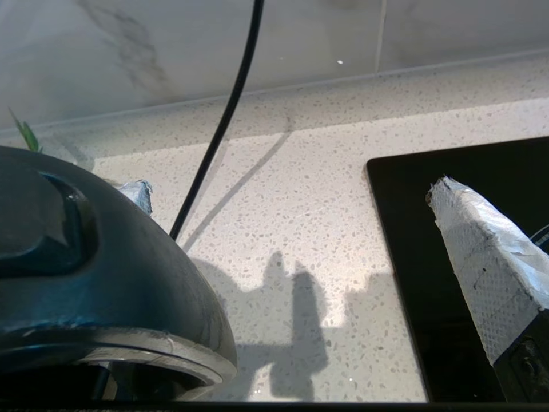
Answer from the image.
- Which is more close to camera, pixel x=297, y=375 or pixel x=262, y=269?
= pixel x=297, y=375
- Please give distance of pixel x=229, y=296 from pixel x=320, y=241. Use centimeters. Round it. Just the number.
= 9
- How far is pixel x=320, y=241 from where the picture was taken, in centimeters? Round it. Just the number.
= 34
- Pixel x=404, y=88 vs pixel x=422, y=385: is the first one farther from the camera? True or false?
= True
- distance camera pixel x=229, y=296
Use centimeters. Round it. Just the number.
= 32
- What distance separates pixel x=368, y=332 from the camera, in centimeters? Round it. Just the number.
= 28
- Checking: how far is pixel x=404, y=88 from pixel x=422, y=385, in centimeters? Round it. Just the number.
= 26
